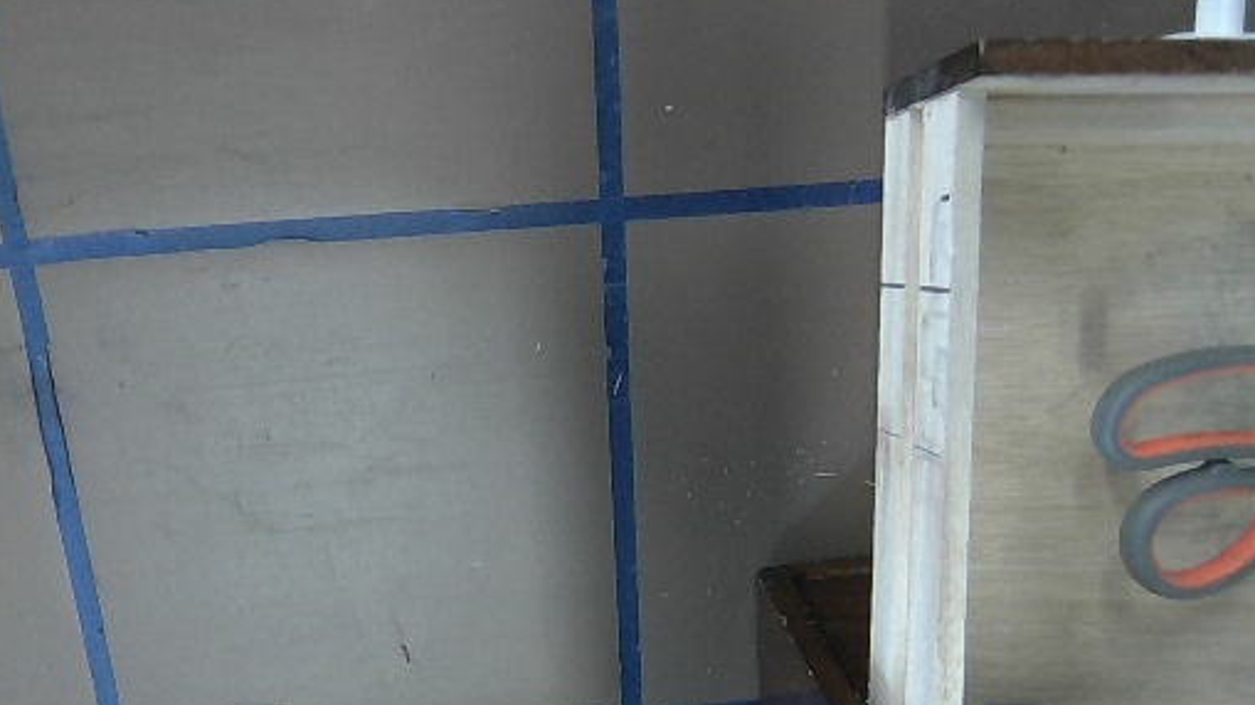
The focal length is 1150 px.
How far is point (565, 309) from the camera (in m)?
0.47
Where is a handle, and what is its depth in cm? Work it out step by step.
Pixel: (1140, 454)
Endpoints: (1201, 351), (1208, 459)
Size in pixels = sqrt((1208 - 1201)^2 + (459 - 351)^2) = 108 px
True size: about 3.7 cm
Distance from the camera = focal length * true size / size in pixels = 1150 * 3.7 / 108 = 39.4 cm
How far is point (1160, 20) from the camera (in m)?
0.45
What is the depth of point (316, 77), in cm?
44.0
